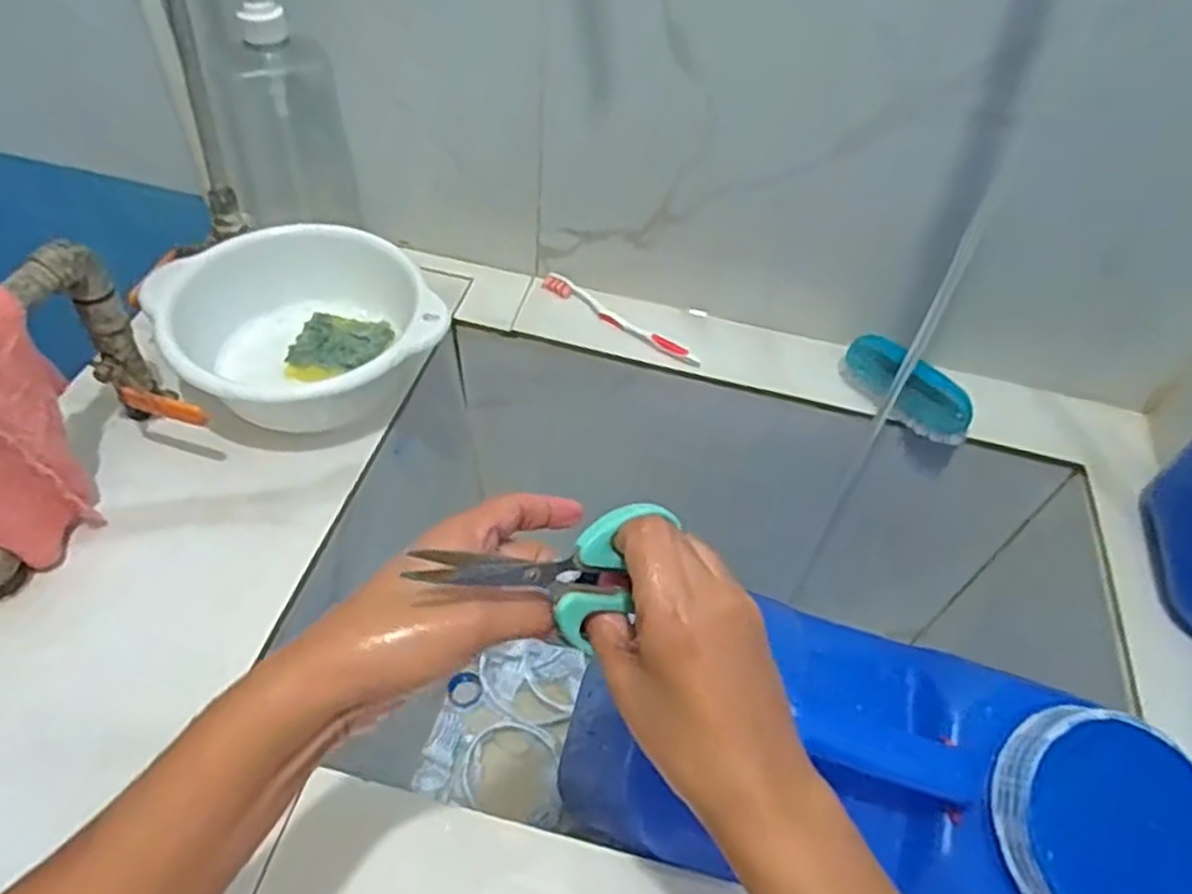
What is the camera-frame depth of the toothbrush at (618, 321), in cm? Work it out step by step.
Opposite edges: (543, 277), (700, 363)
True size across the view: about 17.0 cm
Size in pixels = sqrt((700 - 543)^2 + (363 - 277)^2) = 179 px
Focal length: about 780 px
Depth = focal length * true size / size in pixels = 780 * 17.0 / 179 = 74.1 cm
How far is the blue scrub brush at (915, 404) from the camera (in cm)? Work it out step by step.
Opposite edges: (845, 350), (968, 431)
True size across the view: about 13.0 cm
Size in pixels = sqrt((968 - 845)^2 + (431 - 350)^2) = 147 px
Depth = focal length * true size / size in pixels = 780 * 13.0 / 147 = 69.0 cm
